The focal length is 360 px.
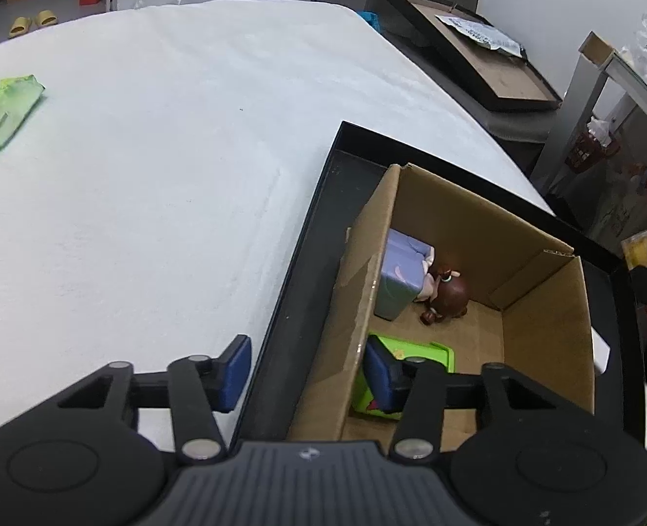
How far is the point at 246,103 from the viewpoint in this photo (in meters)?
0.336

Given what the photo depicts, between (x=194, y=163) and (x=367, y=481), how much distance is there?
0.277m

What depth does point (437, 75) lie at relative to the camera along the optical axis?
56.5 centimetres

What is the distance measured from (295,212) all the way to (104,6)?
1.873 metres

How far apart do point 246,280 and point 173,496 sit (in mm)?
192

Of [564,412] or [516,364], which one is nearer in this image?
[564,412]

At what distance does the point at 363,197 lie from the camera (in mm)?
304

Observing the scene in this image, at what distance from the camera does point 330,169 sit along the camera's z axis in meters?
0.311

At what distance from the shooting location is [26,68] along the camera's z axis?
291 millimetres

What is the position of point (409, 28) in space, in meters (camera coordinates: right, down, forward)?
(0.189, -0.496, 0.637)

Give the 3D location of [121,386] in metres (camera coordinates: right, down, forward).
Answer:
(-0.051, 0.032, 0.078)

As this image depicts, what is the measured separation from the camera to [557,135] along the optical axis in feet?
1.564

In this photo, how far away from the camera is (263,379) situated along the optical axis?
203 mm

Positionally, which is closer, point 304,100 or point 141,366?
point 141,366

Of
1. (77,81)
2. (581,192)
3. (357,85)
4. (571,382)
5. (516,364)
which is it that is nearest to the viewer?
(571,382)

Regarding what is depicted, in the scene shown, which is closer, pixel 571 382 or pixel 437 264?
pixel 571 382

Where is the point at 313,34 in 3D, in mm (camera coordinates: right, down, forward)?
(-12, -345, 470)

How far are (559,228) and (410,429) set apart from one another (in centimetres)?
36.5

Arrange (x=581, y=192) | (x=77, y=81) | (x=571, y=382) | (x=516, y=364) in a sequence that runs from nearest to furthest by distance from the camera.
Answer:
(x=571, y=382) → (x=516, y=364) → (x=77, y=81) → (x=581, y=192)

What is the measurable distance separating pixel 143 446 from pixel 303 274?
19.5cm

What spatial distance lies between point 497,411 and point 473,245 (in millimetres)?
170

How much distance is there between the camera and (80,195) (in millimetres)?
231

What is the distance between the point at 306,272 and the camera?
0.249m
